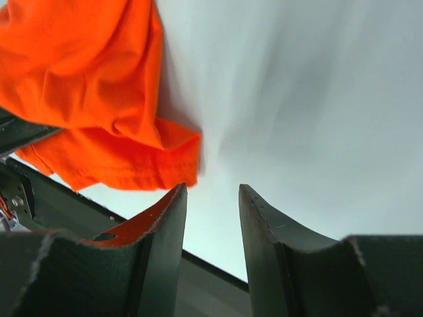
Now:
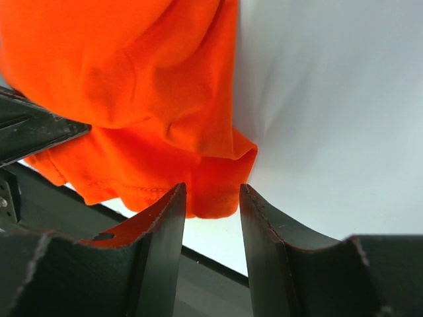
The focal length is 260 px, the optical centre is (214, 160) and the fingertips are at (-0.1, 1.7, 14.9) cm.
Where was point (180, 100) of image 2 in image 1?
[119, 104]
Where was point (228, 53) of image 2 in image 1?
[155, 67]
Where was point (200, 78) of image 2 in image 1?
[136, 87]
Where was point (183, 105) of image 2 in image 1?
[121, 107]
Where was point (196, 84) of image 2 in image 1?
[133, 91]
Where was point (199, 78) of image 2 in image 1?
[135, 87]
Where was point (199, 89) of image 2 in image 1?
[135, 95]
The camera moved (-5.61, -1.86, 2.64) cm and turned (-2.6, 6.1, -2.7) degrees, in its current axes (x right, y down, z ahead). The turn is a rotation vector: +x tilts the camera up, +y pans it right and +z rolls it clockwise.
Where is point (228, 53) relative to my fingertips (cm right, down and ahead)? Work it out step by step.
Match in image 1: (155, 67)
Lens distortion: small
With the camera's turn undone = (155, 67) rotated by (2.6, -6.1, 2.7) degrees = (129, 47)
Disparity in x = 129 - 228 = -99 px
Pixels from centre = 129 - 214 = -85 px
Depth = (focal length · move right - pixels from centre · move ahead) / disparity = (260 · (-5.61) - (-85) · 2.64) / (-99) = (-1458.6 - (-224.4)) / (-99) = -1234.2 / (-99) = 12.5 cm
Right of the camera = (x - centre x) · depth / focal length = (228 - 214) · 12.5 / 260 = 0.7 cm
Down from the camera = (y - centre y) · depth / focal length = (53 - 160) · 12.5 / 260 = -5.1 cm
From the fingertips = (right, down, depth) - fingertips = (0.7, -5.1, 12.5) - (-0.1, 1.7, 14.9) = (0.8, -6.8, -2.4) cm
If I closed now, would that point be between the fingertips? no
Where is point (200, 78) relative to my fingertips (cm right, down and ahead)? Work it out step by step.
Match in image 1: (136, 87)
Lens distortion: small
With the camera's turn undone = (136, 87) rotated by (2.6, -6.1, 2.7) degrees = (107, 67)
Disparity in x = 107 - 200 = -93 px
Pixels from centre = 107 - 214 = -107 px
Depth = (focal length · move right - pixels from centre · move ahead) / disparity = (260 · (-5.61) - (-107) · 2.64) / (-93) = (-1458.6 - (-282.48)) / (-93) = -1176.12 / (-93) = 12.6 cm
Right of the camera = (x - centre x) · depth / focal length = (200 - 214) · 12.6 / 260 = -0.7 cm
Down from the camera = (y - centre y) · depth / focal length = (78 - 160) · 12.6 / 260 = -4.0 cm
From the fingertips = (right, down, depth) - fingertips = (-0.7, -4.0, 12.6) - (-0.1, 1.7, 14.9) = (-0.6, -5.7, -2.3) cm
If I closed now, would that point be between the fingertips? no
